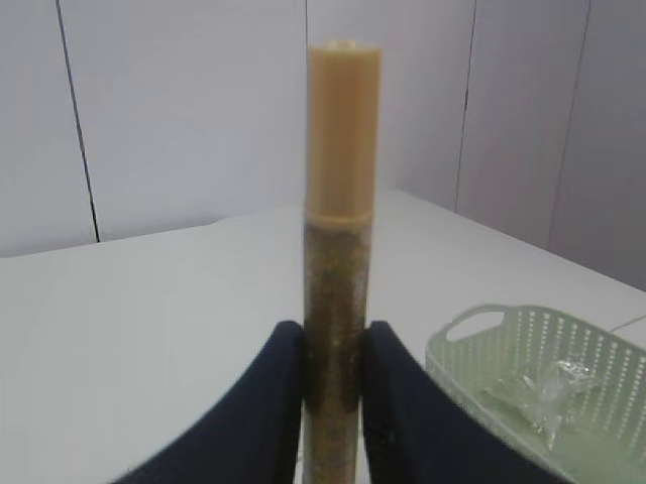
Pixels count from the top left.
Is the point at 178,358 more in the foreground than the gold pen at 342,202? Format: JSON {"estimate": false}
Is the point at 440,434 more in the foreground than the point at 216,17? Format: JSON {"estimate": true}
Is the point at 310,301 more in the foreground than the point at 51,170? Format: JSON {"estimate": true}
